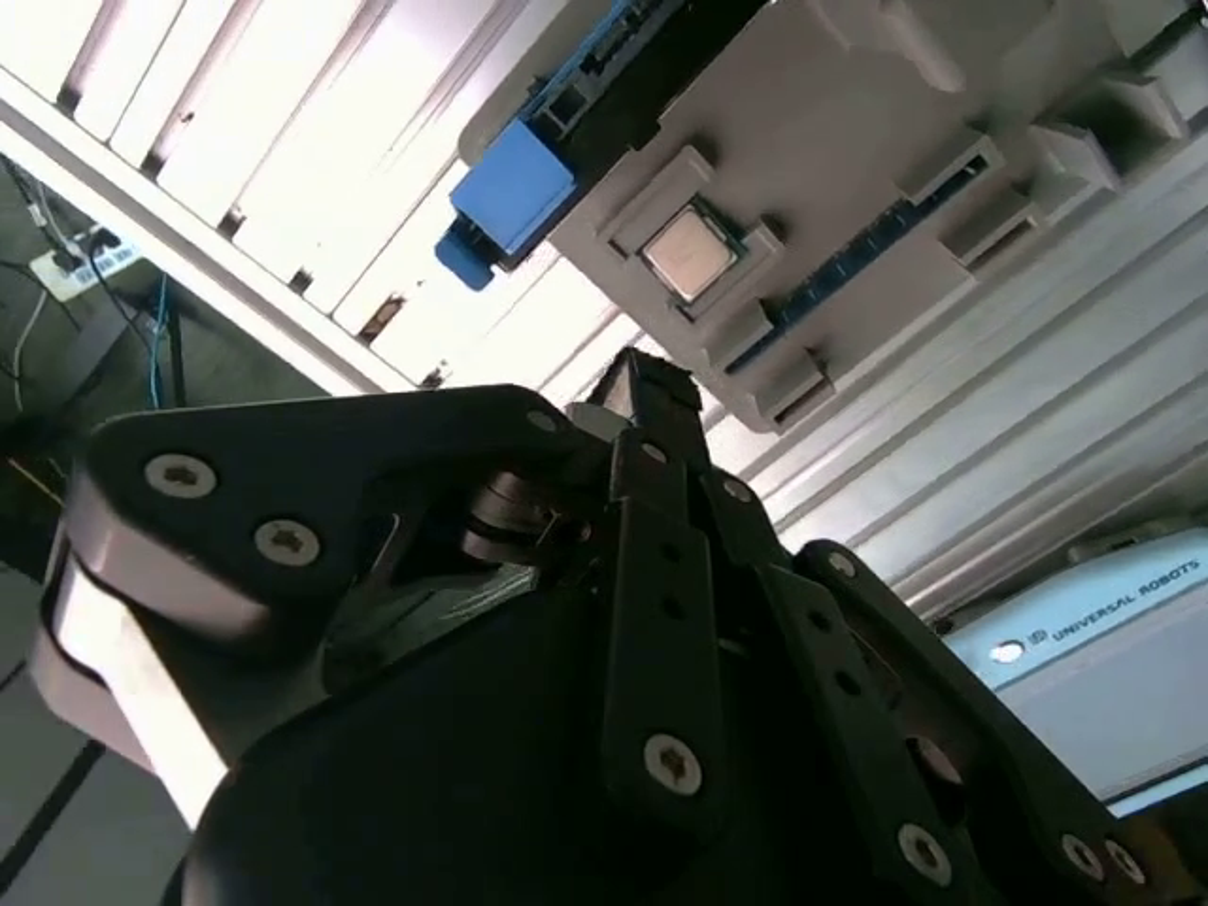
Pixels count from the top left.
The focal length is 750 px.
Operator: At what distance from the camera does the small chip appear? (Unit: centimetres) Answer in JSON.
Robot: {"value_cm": 33.6}
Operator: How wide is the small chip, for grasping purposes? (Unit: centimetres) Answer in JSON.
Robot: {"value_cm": 3.3}
